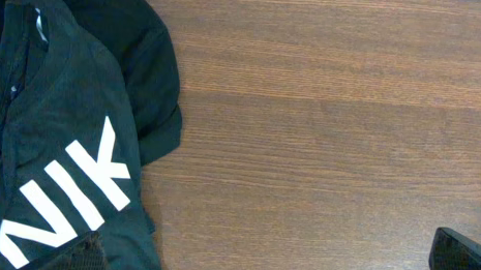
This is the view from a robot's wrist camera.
1. how far r the fingers from the T-shirt at pixel column 40, row 166
Use a full sentence.
Measured at the fingertips, my distance to the T-shirt at pixel column 40, row 166 is 33.7 centimeters.
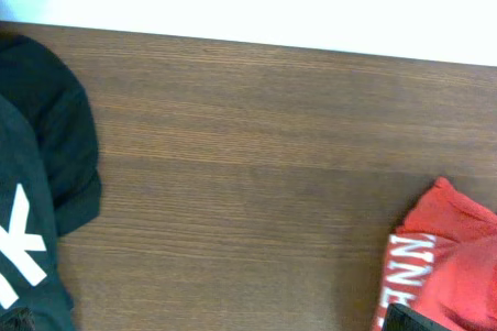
2. how far r the fingers from the T-shirt at pixel column 473, row 269
Use a full sentence.
Measured at the fingertips, my distance to the T-shirt at pixel column 473, row 269 is 33.8 centimeters.
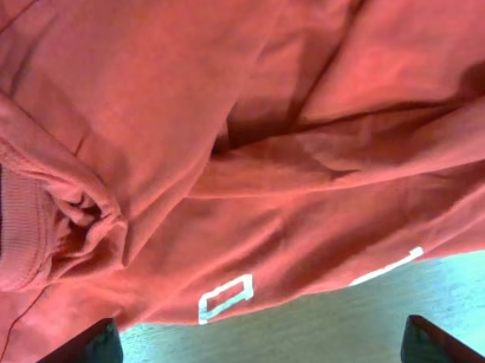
3. how far r the fingers from the cloth at pixel column 241, row 142
Use a full sentence.
Measured at the fingertips, my distance to the cloth at pixel column 241, row 142 is 13.6 centimeters.
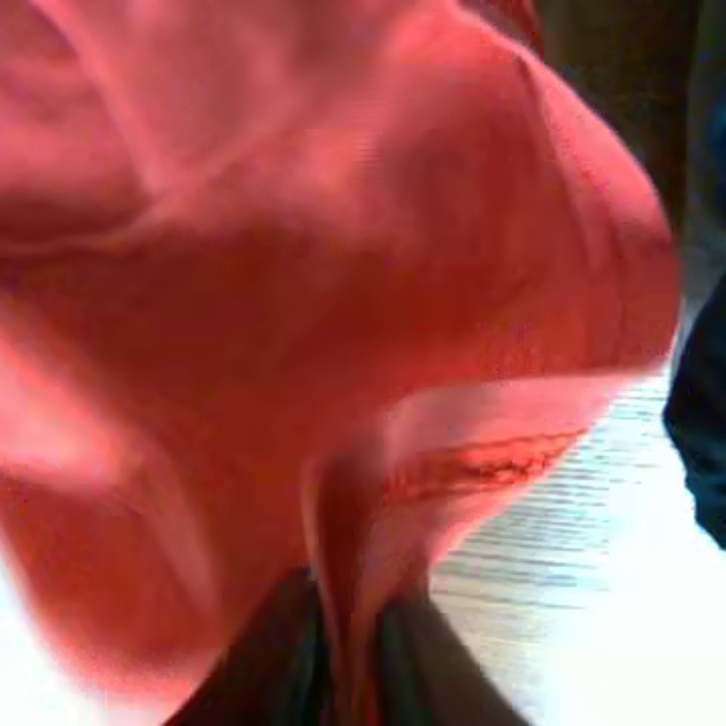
4. how far r the fingers from the cloth at pixel column 210, row 263
Use a full sentence.
Measured at the fingertips, my distance to the cloth at pixel column 210, row 263 is 10.1 centimeters.
